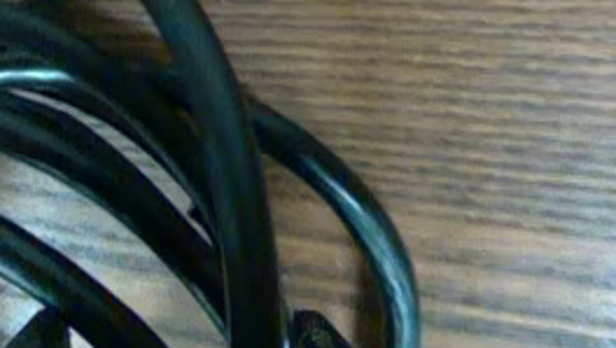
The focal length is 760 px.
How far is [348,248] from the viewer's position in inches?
4.93

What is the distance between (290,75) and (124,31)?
0.091ft

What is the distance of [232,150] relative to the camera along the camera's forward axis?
0.084 metres

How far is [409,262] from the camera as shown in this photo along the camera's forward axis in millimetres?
120

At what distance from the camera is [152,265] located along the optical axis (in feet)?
0.430

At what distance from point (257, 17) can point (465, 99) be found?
3.3cm

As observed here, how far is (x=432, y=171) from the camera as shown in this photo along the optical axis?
0.120 metres

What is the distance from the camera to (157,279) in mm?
131

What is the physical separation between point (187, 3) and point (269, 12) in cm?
3.0

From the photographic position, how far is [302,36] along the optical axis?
117mm

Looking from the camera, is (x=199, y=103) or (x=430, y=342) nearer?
(x=199, y=103)

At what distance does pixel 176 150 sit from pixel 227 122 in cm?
1.5

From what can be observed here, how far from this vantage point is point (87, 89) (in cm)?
9.8

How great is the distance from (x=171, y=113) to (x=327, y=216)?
0.037m

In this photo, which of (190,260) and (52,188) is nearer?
(190,260)

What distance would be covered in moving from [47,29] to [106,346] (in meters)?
0.041

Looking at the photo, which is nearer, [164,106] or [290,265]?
[164,106]

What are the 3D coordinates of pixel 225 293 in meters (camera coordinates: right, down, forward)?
(-0.010, 0.014, 0.089)

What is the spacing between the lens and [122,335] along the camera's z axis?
9.0cm

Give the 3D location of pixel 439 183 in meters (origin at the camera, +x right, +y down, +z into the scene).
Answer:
(0.019, 0.001, 0.120)

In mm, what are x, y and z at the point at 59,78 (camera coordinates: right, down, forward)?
(-34, -13, 99)
